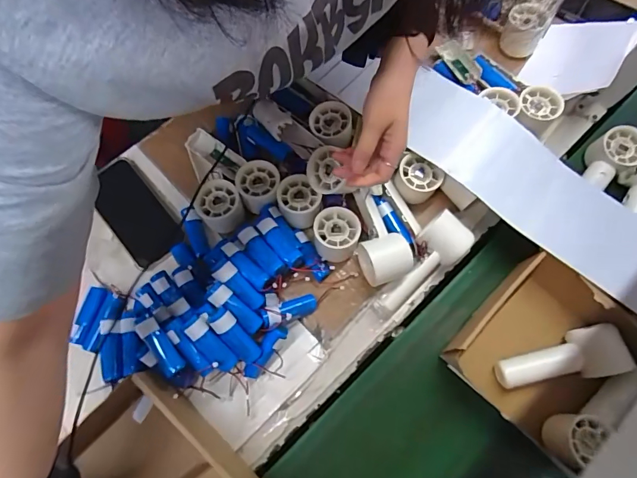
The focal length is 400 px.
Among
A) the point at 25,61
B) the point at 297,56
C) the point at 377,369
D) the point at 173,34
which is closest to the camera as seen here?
the point at 25,61

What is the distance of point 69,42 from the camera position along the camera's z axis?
0.165 metres

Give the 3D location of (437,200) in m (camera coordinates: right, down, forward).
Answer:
(0.163, -0.053, 0.561)

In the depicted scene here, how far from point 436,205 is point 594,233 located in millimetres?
194

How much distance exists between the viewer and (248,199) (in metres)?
0.517

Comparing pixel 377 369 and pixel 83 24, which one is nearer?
pixel 83 24

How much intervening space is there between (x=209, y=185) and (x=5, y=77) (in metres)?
0.360

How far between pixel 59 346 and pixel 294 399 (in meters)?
0.277

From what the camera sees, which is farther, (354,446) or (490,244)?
(490,244)

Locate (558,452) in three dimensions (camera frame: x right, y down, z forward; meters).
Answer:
(0.259, 0.230, 0.448)

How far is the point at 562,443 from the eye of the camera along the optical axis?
0.449m

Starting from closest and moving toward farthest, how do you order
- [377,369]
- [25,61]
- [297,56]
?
[25,61]
[297,56]
[377,369]

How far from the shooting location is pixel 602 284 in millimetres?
477

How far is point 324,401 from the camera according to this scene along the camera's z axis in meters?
0.497

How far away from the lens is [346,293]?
52.9cm

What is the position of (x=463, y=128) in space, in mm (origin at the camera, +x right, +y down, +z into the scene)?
(193, -148, 545)

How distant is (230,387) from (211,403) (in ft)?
0.105

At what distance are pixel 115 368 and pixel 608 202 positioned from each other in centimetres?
65.8

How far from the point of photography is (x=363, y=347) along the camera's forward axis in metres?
0.514

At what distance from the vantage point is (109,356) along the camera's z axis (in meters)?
0.469

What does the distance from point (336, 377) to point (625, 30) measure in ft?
1.904

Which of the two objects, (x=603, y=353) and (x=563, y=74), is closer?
(x=603, y=353)

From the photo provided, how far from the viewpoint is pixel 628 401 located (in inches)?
17.81
